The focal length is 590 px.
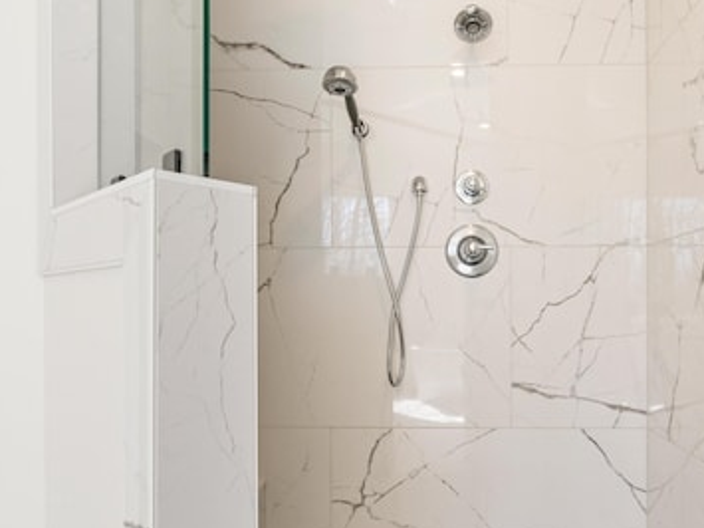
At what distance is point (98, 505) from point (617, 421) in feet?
4.67

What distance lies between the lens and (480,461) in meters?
1.67

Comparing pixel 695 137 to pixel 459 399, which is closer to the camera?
pixel 695 137

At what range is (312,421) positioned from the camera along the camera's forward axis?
1757mm

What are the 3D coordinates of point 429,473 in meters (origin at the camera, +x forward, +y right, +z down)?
(1.69, 0.23, 0.62)

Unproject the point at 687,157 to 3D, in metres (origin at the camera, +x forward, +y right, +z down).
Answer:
(1.38, 0.83, -0.26)

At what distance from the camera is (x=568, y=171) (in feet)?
5.51

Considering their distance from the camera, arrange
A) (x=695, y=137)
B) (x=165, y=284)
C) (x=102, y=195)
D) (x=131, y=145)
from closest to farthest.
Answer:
(x=165, y=284), (x=102, y=195), (x=131, y=145), (x=695, y=137)

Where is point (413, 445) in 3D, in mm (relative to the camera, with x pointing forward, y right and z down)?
(1699, 187, 537)

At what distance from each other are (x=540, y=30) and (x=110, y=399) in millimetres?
1568

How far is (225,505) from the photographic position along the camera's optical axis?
0.59m

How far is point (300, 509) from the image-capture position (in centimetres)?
174

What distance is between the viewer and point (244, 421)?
62 cm

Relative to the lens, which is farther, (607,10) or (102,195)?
(607,10)

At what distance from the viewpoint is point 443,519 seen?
1.67m

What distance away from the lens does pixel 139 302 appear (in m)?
0.55

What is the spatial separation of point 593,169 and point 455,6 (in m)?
0.63

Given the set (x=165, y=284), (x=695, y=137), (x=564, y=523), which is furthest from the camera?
(x=564, y=523)

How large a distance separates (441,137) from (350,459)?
985 mm

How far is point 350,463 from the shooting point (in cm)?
173

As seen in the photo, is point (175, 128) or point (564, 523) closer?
point (175, 128)

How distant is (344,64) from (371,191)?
390 mm

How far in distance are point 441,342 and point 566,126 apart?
0.73 m
